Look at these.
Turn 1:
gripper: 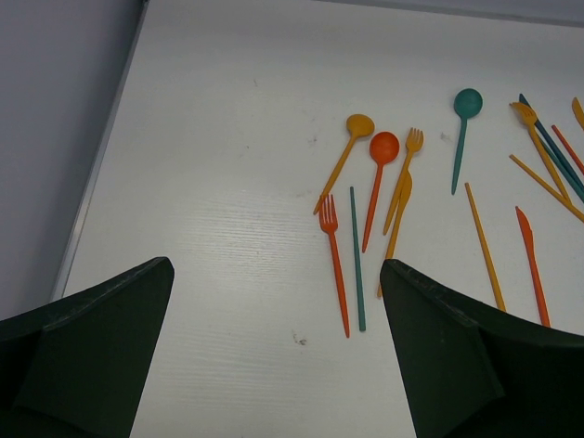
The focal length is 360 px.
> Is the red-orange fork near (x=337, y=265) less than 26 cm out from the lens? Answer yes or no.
No.
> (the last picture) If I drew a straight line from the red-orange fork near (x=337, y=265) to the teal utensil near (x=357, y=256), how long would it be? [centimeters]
About 2.8 cm.
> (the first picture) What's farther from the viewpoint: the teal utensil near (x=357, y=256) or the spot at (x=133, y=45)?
My answer is the spot at (x=133, y=45).
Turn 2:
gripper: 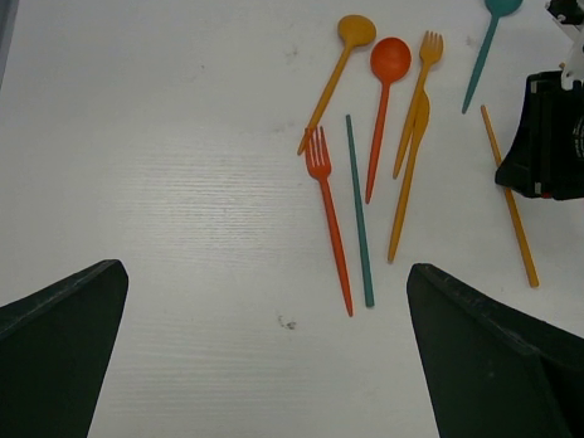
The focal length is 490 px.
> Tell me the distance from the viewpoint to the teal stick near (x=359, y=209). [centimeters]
Approximately 45.6 cm.
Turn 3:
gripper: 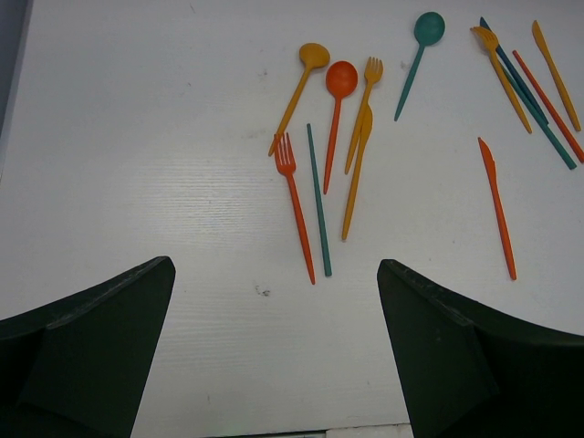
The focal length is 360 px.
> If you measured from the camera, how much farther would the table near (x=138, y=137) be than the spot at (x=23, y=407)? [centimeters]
Just about 34.1 cm.
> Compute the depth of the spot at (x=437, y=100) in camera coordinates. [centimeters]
About 47.2 cm from the camera.
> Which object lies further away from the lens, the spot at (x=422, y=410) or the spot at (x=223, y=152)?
The spot at (x=223, y=152), it's more distant.
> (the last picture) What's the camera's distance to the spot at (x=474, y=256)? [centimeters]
Depth: 42.3 cm.
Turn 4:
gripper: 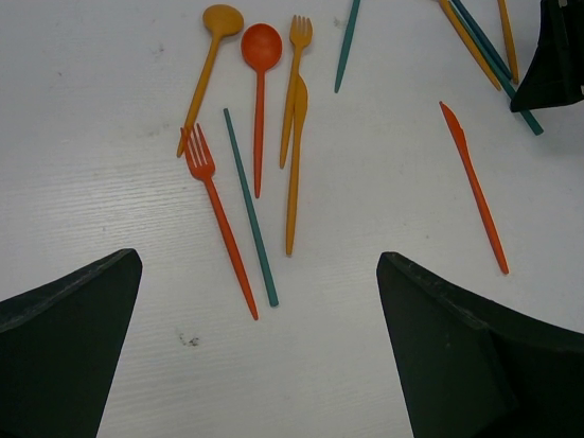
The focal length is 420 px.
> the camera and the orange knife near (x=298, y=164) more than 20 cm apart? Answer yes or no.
Yes.
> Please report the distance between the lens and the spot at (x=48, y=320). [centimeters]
Roughly 8.8 cm from the viewpoint.
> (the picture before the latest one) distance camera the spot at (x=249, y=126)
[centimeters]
It's about 42.8 cm away.
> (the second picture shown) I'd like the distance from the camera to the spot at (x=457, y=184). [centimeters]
That's 47.4 cm.
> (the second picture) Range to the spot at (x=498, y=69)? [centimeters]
Roughly 51.4 cm from the viewpoint.
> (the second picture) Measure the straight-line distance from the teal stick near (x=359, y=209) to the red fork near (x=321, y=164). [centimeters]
Estimated: 5.6 cm.
